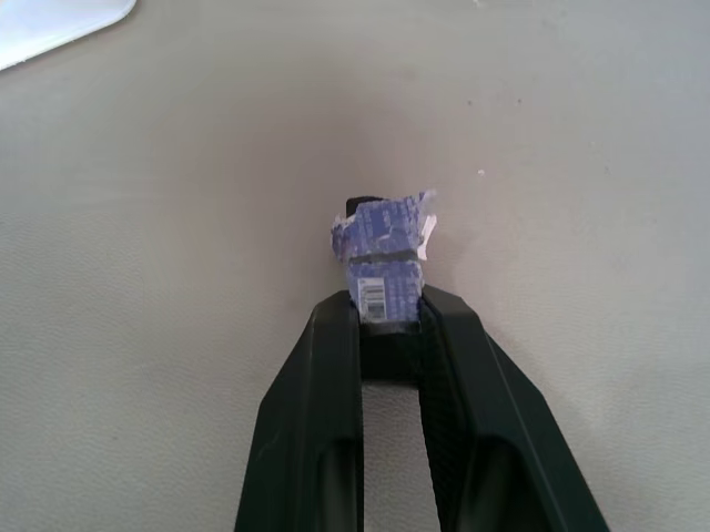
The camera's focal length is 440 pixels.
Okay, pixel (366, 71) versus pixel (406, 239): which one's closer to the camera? pixel (406, 239)
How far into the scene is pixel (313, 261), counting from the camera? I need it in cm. 11.0 centimeters
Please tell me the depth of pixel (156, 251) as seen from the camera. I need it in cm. 11.3 centimeters
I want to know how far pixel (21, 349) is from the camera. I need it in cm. 10.2 centimeters
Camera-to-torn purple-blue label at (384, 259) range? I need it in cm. 9.1 centimeters
